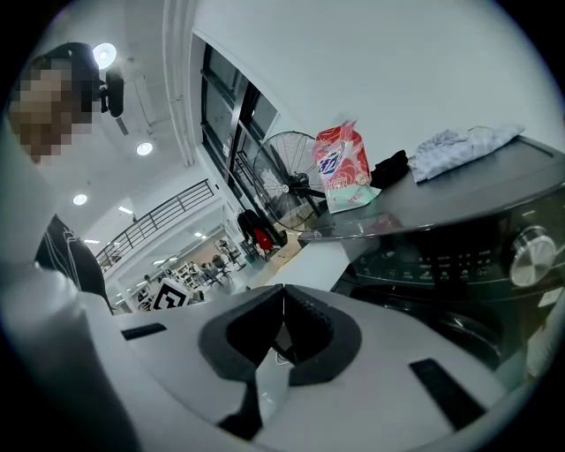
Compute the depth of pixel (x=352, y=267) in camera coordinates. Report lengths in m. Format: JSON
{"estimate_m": 0.26}

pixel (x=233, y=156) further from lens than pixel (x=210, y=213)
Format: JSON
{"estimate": false}

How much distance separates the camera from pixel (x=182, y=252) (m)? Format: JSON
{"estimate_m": 4.44}

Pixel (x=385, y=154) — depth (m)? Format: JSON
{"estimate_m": 0.65}

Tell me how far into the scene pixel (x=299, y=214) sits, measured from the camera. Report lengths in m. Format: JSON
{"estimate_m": 1.48}

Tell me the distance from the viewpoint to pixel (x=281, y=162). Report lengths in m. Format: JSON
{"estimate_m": 0.96}

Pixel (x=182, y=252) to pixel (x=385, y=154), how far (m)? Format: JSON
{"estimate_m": 6.22}

